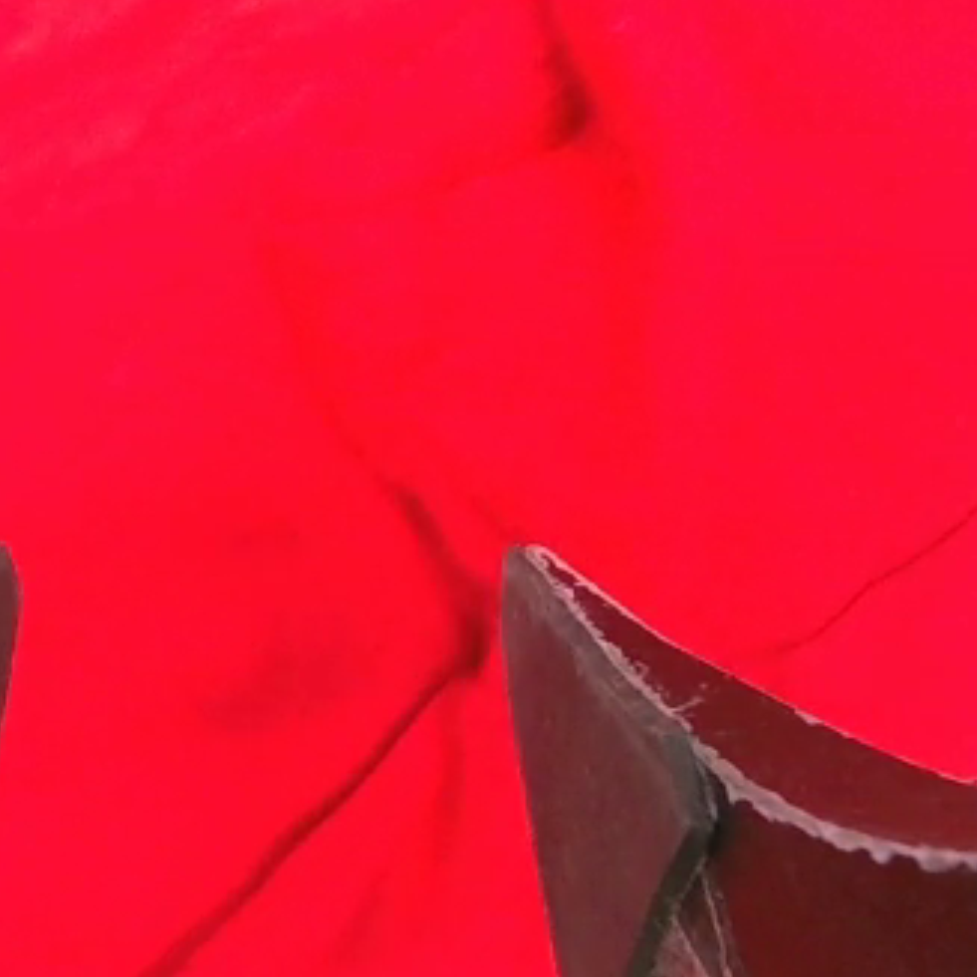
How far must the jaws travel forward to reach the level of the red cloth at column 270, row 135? approximately 3.9 inches
